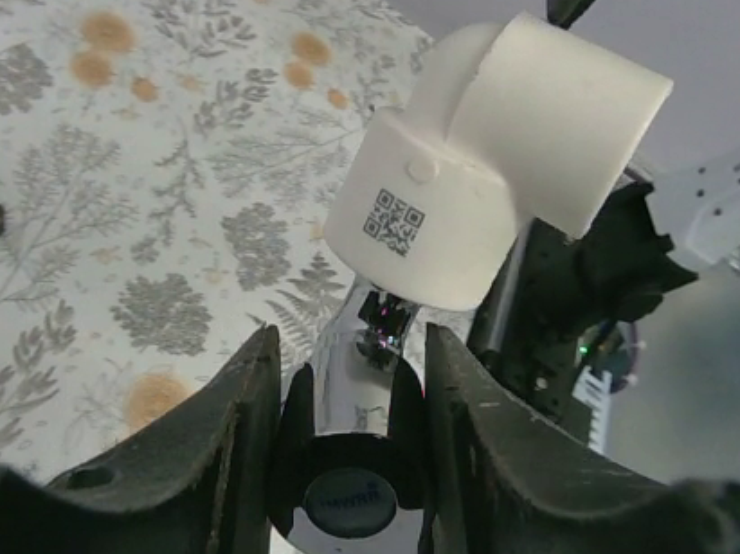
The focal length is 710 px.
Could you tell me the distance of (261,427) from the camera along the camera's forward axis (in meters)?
0.091

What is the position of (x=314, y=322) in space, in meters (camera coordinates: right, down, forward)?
(-0.040, 0.032, 0.504)

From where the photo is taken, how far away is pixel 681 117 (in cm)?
79.4

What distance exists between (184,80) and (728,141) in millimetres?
611

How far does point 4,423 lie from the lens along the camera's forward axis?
37.5 cm

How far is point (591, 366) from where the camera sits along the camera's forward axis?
633 millimetres

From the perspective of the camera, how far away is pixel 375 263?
5.43 inches

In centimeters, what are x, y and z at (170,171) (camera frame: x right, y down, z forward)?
(-14.2, -7.5, 49.7)

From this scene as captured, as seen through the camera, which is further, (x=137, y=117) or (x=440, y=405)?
(x=137, y=117)

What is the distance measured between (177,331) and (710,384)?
1.777 feet

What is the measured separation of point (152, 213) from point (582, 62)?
398 millimetres

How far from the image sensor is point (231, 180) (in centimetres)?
52.1

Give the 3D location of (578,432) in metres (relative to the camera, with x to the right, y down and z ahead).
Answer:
(0.171, 0.127, 0.583)

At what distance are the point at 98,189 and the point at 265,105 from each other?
0.167 meters

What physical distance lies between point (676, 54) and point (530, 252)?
11.91 inches

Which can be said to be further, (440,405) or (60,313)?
(60,313)

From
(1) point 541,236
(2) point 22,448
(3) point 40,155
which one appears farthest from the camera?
(1) point 541,236

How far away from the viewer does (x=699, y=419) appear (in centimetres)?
68.0

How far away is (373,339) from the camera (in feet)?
0.426

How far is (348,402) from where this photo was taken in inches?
3.95

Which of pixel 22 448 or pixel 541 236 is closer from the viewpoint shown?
pixel 22 448

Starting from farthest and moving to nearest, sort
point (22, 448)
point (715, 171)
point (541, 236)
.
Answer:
point (541, 236), point (715, 171), point (22, 448)

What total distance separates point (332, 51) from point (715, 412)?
0.511 meters
